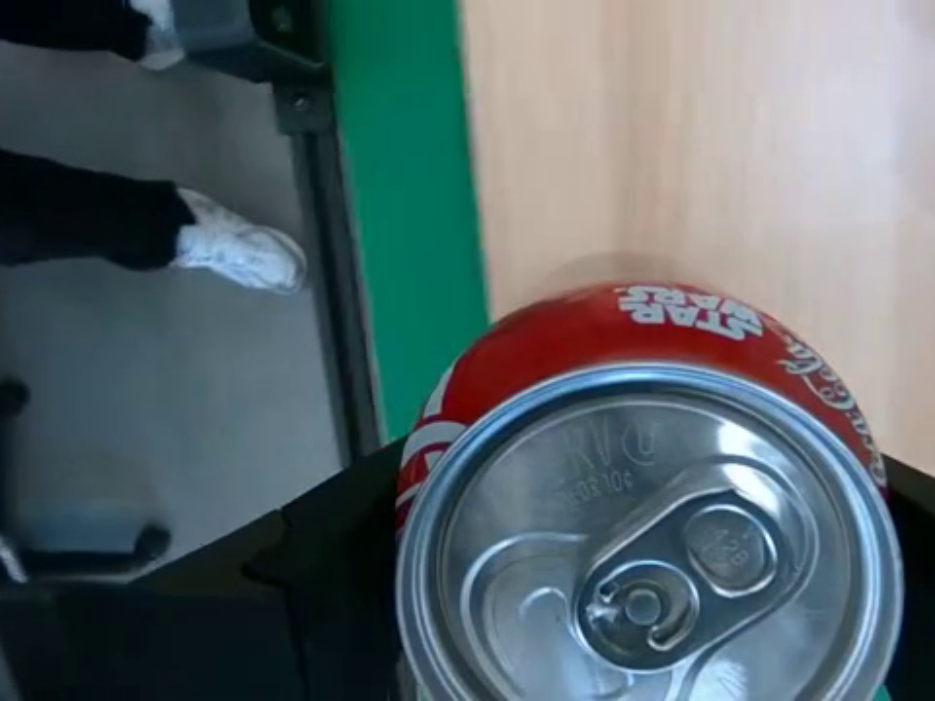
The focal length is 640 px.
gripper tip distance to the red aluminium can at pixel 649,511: 0.041 m.
